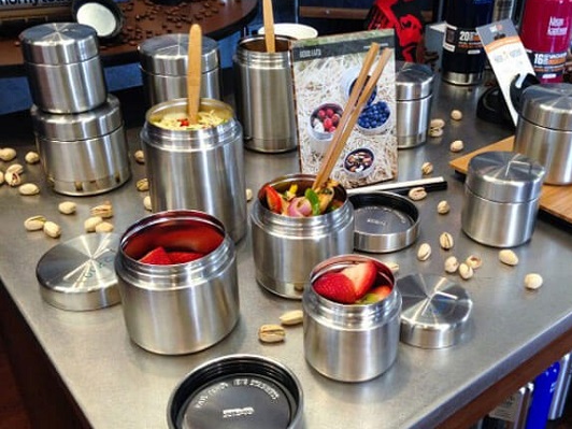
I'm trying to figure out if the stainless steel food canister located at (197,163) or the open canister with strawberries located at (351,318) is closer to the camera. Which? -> the open canister with strawberries
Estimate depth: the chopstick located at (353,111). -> 1034 mm
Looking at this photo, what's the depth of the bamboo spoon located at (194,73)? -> 1046 mm
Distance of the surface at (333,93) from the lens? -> 1124 mm
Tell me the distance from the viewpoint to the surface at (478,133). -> 1340 mm
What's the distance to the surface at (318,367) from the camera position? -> 912 mm
